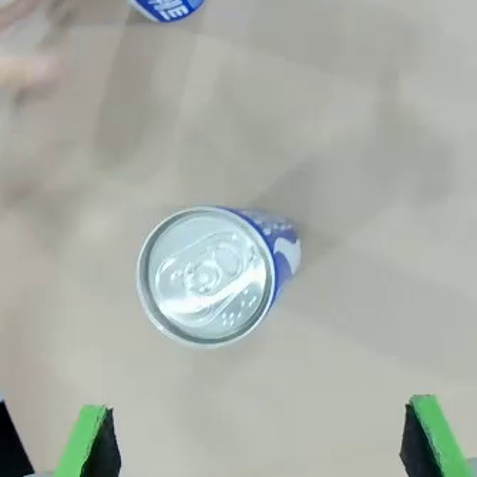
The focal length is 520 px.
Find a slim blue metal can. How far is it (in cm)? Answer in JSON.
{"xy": [208, 275], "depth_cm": 18.7}
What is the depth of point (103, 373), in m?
0.339
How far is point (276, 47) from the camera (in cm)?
29.7
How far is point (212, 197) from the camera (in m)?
0.314
